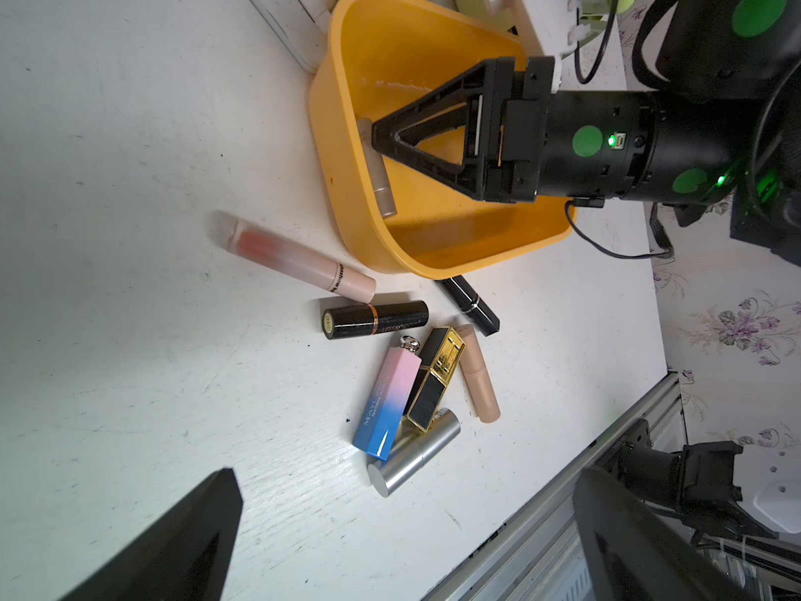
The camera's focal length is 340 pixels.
Can you confirm the jaws are lined up with the pale pink tube at column 302, row 257 to within 0.04 m? Write 1 for yes and 0 for no.
Answer:
0
How far is the pink-and-blue lipstick at column 387, row 400 laterally from where the fingertips are? Measure in metres. A rough figure will do. Leave out the unit. Positive means right.
Answer:
-0.02
Along the direction of approach, how far does the black lipstick at column 375, row 319 lie ahead of the tips? Measure in metres. A rough figure will do. Leave out the unit.
Answer:
0.13
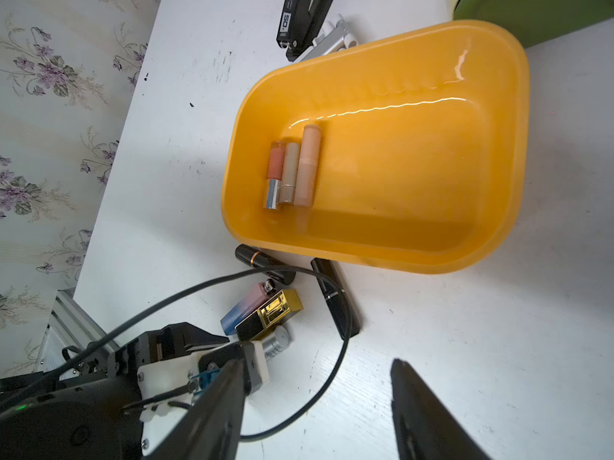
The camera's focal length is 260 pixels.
How far is the storage box at column 420, row 180 laterally from where the fingertips are? Measure in metres. A rough figure will do. Leave out the unit. Use signs: + is right.
Answer:
0.09
Along the direction of approach, how far does the storage box at column 420, row 180 lie ahead of the tips? Measure in metres. A rough figure will do. Leave out the unit.
Answer:
0.16
